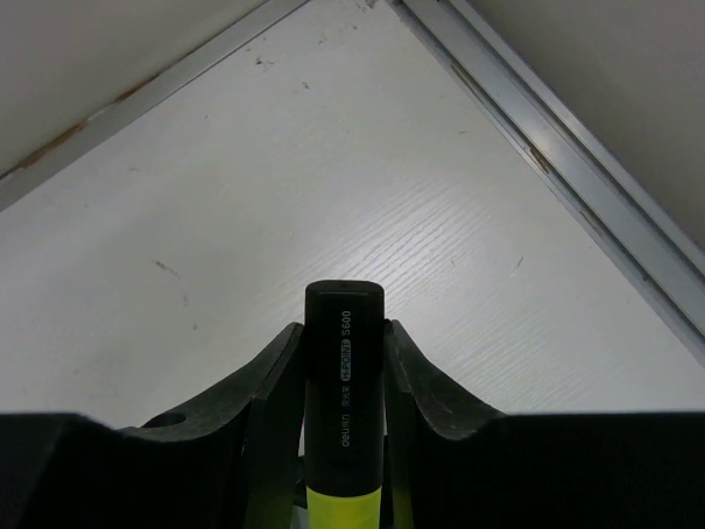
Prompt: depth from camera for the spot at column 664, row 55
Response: About 270 millimetres from the camera.

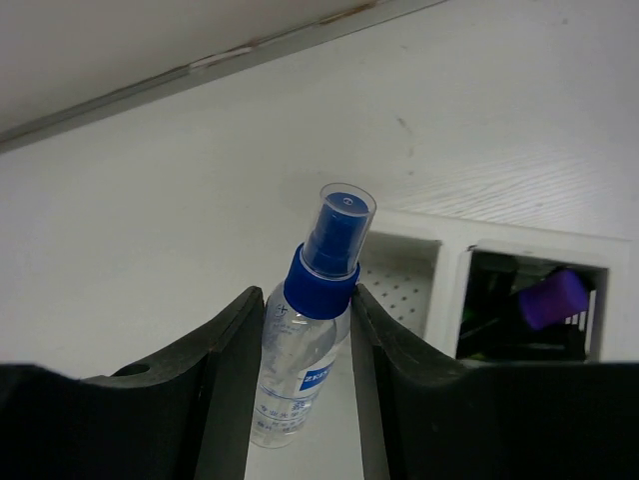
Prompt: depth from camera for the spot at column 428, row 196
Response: About 372 millimetres from the camera.

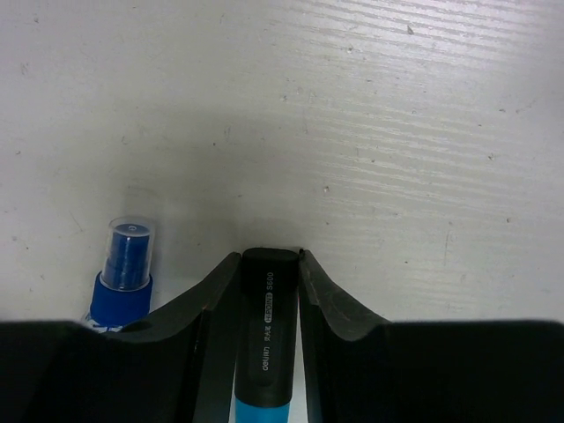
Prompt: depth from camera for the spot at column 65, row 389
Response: About 34 millimetres from the camera.

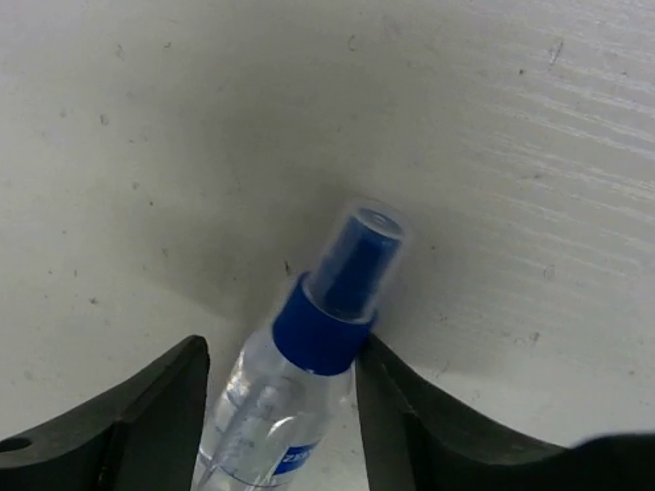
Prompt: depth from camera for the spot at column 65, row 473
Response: About 56 millimetres from the camera.

